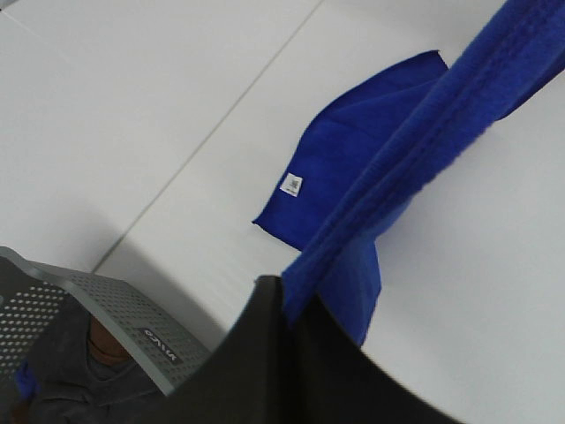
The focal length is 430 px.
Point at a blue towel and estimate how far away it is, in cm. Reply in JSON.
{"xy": [348, 132], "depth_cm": 55.5}
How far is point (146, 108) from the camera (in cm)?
67.9
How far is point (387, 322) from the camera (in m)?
0.482
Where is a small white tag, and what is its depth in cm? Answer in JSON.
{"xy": [291, 185], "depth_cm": 56.4}
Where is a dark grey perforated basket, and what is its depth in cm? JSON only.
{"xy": [169, 353], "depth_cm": 43.1}
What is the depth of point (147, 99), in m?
0.684
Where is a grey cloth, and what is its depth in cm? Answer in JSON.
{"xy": [83, 390], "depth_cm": 50.6}
